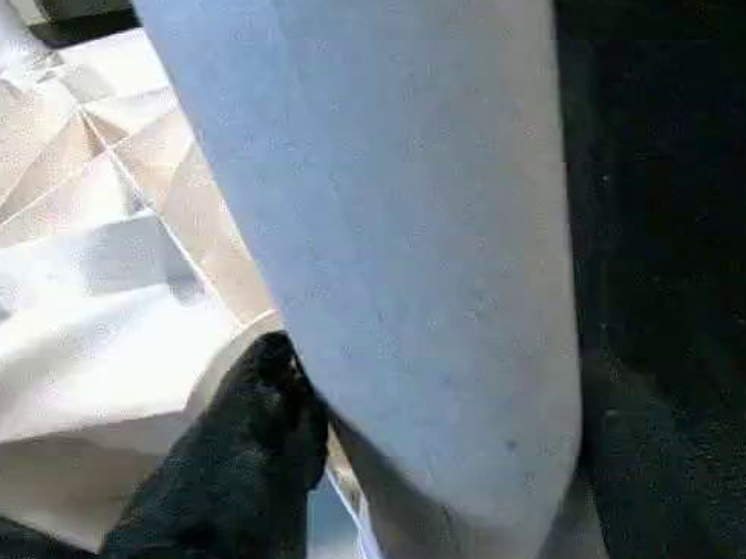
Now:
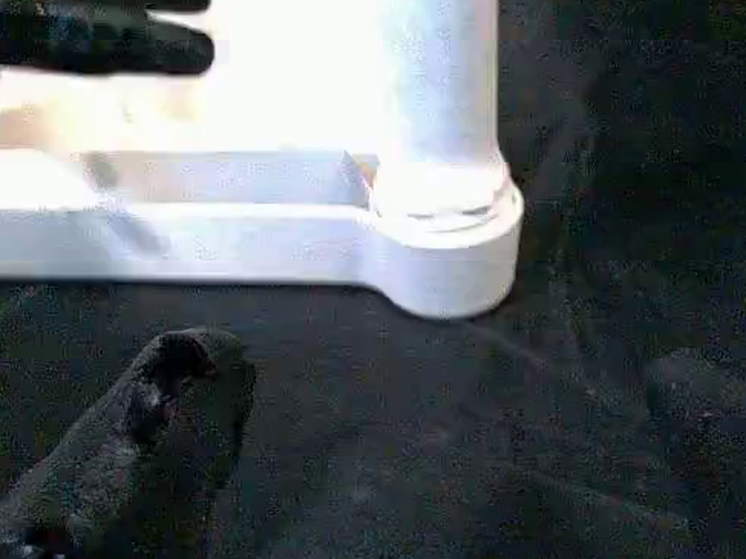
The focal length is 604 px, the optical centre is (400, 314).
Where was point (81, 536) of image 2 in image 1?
on the gripper
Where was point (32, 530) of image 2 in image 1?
on the gripper
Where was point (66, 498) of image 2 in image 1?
on the gripper
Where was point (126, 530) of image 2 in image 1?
on the gripper
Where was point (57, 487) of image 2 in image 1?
on the gripper
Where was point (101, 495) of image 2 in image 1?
on the gripper
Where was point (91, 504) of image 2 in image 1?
on the gripper
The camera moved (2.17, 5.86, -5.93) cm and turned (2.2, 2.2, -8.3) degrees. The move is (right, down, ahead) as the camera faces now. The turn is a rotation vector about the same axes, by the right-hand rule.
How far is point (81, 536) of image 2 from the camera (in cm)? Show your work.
In image 1: it moves with the camera, so can't triangulate
Depth by eye ≈ 5.7 cm
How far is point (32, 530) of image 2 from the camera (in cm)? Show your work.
In image 1: it moves with the camera, so can't triangulate
Depth by eye ≈ 5.6 cm
